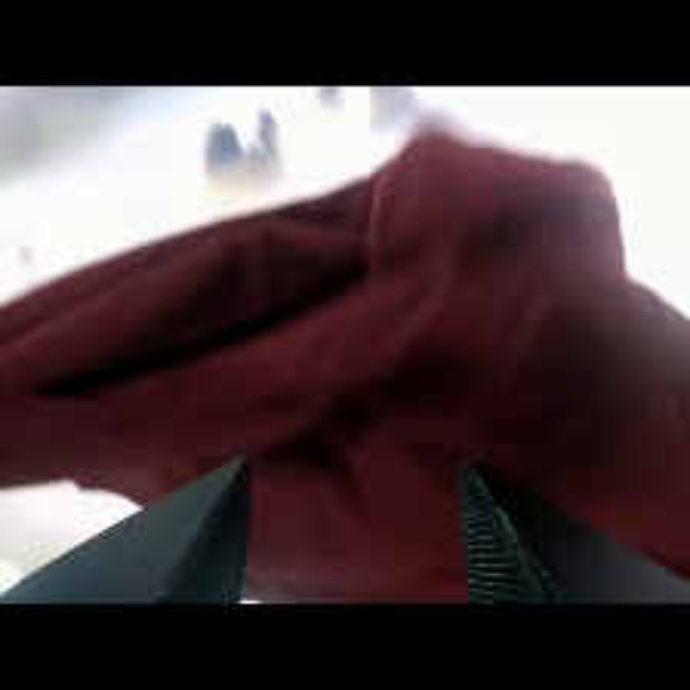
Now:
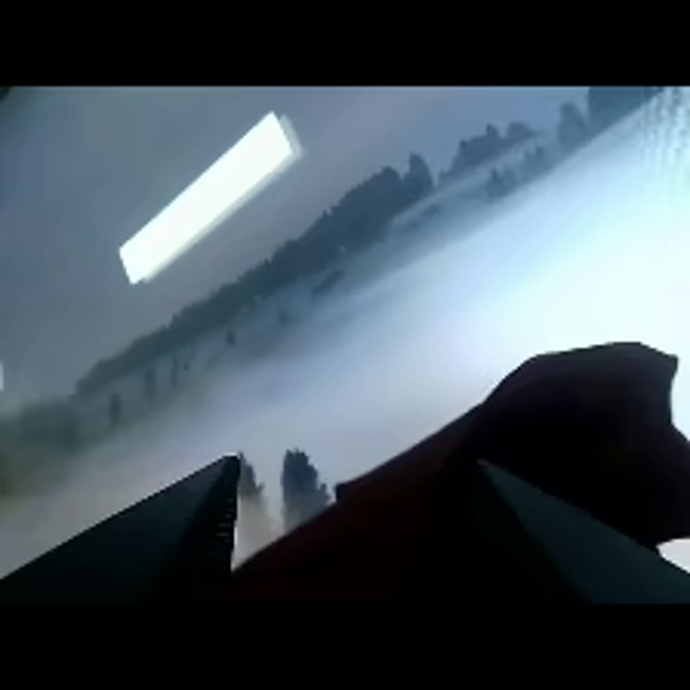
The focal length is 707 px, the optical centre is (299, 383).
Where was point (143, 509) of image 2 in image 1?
on the gripper
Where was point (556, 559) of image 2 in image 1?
on the gripper
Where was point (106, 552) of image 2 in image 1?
on the gripper
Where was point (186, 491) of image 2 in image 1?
on the gripper
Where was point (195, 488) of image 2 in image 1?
on the gripper
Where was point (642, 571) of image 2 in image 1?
on the gripper
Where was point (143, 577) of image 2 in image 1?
on the gripper
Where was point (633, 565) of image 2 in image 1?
on the gripper
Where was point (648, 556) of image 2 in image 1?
on the gripper
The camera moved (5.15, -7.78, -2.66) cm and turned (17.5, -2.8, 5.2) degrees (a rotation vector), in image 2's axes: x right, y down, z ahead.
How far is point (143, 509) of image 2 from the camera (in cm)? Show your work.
Match in image 1: it moves with the camera, so can't triangulate
Depth ~ 14.1 cm
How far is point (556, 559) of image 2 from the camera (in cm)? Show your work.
Match in image 1: it moves with the camera, so can't triangulate
Depth ~ 13.0 cm
